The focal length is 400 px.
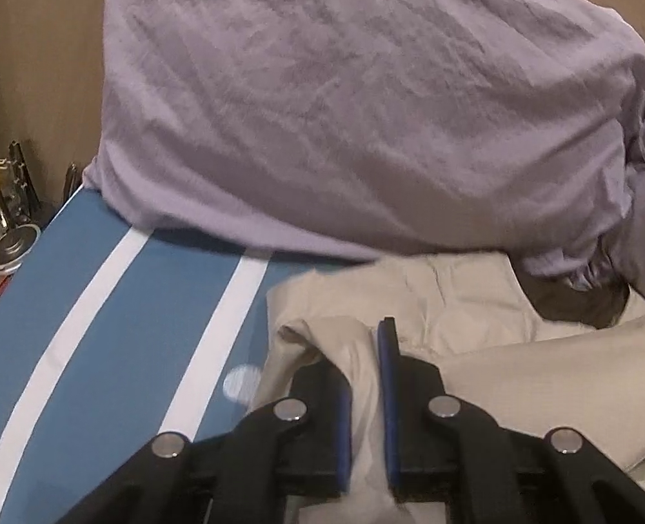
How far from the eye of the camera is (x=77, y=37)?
19.32 inches

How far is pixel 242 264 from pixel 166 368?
0.144 meters

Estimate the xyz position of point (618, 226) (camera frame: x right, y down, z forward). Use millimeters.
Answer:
(355, -38, 381)

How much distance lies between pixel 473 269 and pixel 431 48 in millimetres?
217

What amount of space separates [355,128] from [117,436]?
0.329 meters

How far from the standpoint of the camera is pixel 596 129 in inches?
13.28

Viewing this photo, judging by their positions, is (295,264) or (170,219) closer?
(170,219)

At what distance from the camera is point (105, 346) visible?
32.8cm

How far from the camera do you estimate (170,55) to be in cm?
31.1

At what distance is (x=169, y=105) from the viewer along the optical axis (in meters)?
0.328

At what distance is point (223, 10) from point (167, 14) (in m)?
0.066

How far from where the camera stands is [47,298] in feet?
1.137

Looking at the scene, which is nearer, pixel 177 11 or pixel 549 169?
pixel 177 11

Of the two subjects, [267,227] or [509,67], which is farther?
[267,227]

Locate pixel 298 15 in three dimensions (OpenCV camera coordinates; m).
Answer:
(-0.025, -0.204, 0.285)

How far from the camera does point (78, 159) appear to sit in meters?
0.617

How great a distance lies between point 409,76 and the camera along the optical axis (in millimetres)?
300

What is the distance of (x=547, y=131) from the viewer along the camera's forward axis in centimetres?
32.0

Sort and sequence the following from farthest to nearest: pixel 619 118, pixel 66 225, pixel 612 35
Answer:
pixel 66 225
pixel 619 118
pixel 612 35

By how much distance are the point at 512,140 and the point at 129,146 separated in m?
0.367

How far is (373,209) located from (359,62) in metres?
0.132

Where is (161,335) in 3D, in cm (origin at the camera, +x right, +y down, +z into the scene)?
(-15.2, 7.0, 34.9)

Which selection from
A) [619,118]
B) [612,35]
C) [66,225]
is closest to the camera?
[612,35]
